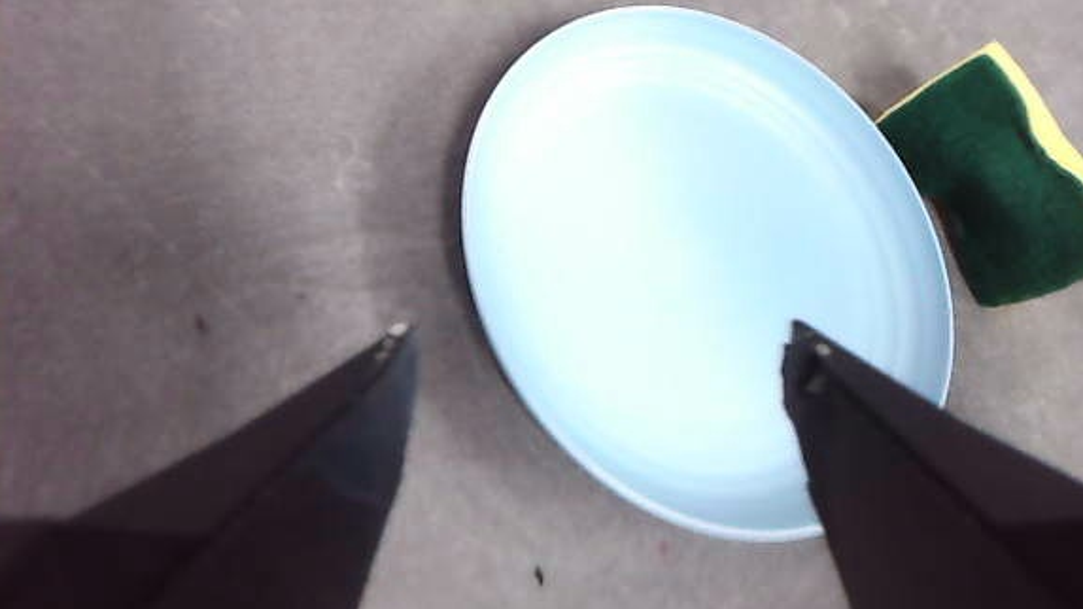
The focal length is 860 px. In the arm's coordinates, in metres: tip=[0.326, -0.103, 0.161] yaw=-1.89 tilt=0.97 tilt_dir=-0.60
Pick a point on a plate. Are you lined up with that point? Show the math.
Plate: at (677, 195)
Spot straight below the gripper: (405, 525)
Offset right in the picture ≈ 0.090 m
Offset up in the picture ≈ 0.128 m
Picture right, in the arm's axes = (cos(yaw), sin(yaw)) = (cos(-1.89), sin(-1.89)) = (-0.314, -0.949)
Picture up, in the arm's axes = (-sin(yaw), cos(yaw)) = (0.949, -0.314)
Move = offset right · picture right + offset up · picture up = 0.090 · (-0.314, -0.949) + 0.128 · (0.949, -0.314) = (0.093, -0.126) m
New position = tip + move = (0.326, -0.103) + (0.093, -0.126) = (0.419, -0.229) m
Distance to move = √(0.093² + (-0.126)²) = 0.157 m
Lined up (within 0.02 m)? 0.157 ≥ 0.02, so no
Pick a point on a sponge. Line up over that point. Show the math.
Sponge: at (1031, 216)
Spot straight below the gripper: (405, 525)
Offset right in the picture ≈ 0.236 m
Offset up in the picture ≈ 0.128 m
Picture right, in the arm's axes = (cos(yaw), sin(yaw)) = (cos(-1.89), sin(-1.89)) = (-0.314, -0.949)
Picture up, in the arm's axes = (-sin(yaw), cos(yaw)) = (0.949, -0.314)
Move = offset right · picture right + offset up · picture up = 0.236 · (-0.314, -0.949) + 0.128 · (0.949, -0.314) = (0.047, -0.264) m
New position = tip + move = (0.326, -0.103) + (0.047, -0.264) = (0.373, -0.367) m
Distance to move = √(0.047² + (-0.264)²) = 0.268 m
Already lined up (within 0.02 m)? 0.268 ≥ 0.02, so no
